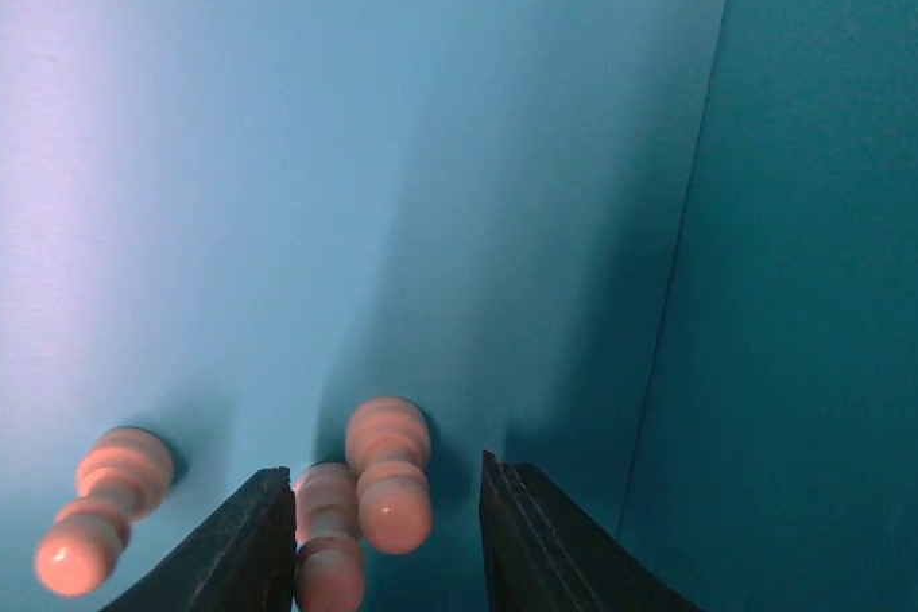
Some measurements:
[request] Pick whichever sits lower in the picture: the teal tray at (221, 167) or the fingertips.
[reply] the fingertips
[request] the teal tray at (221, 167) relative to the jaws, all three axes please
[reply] 1.2 inches left / 2.0 inches up / 0.8 inches forward
